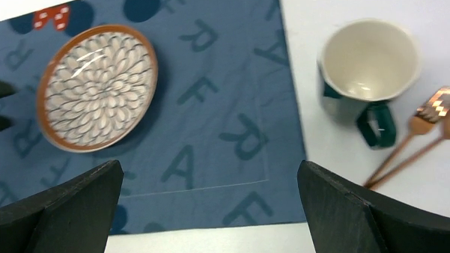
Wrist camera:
With the picture turned half a revolution, where would the gripper lie relative to the dark handle, left or right?
right
In a left-right flipped copy of this image, is the dark handle to the left or right of the gripper?
left
